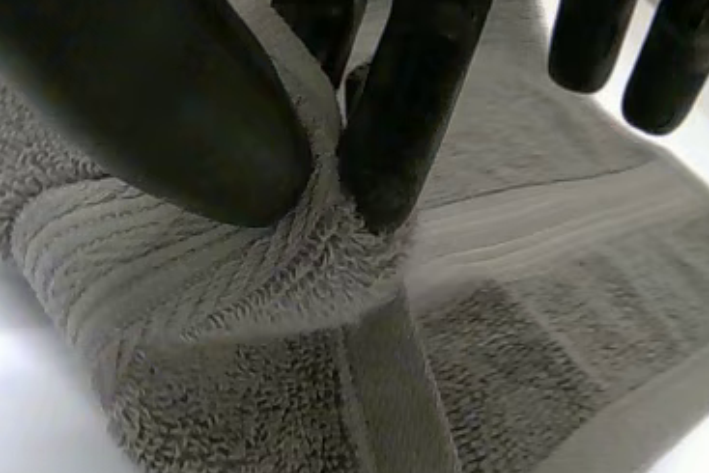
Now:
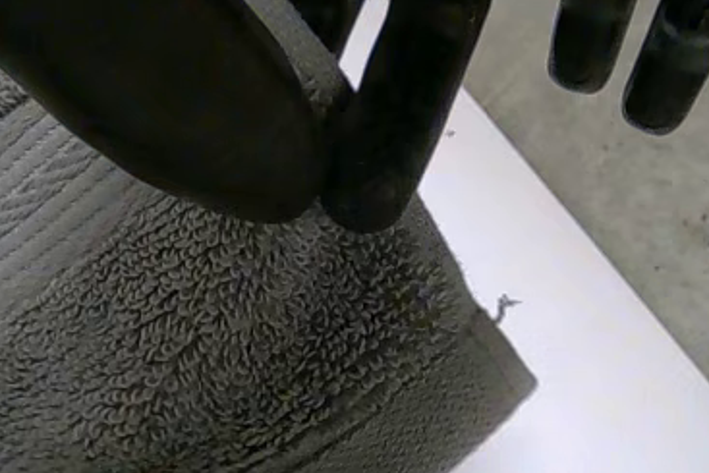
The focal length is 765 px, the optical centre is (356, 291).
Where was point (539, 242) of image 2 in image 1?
out of view
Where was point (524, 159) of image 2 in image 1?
out of view
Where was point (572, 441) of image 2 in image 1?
out of view
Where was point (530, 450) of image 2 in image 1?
out of view
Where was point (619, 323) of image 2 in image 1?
out of view
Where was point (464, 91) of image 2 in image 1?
out of view
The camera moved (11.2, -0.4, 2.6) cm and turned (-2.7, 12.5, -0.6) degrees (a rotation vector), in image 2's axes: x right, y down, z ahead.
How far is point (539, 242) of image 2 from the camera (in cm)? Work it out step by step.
Same point in image 1: out of view, so can't triangulate
Depth by eye: about 55.4 cm
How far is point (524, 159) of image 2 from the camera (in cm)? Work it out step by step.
Same point in image 1: out of view, so can't triangulate
Depth by eye: about 64.7 cm
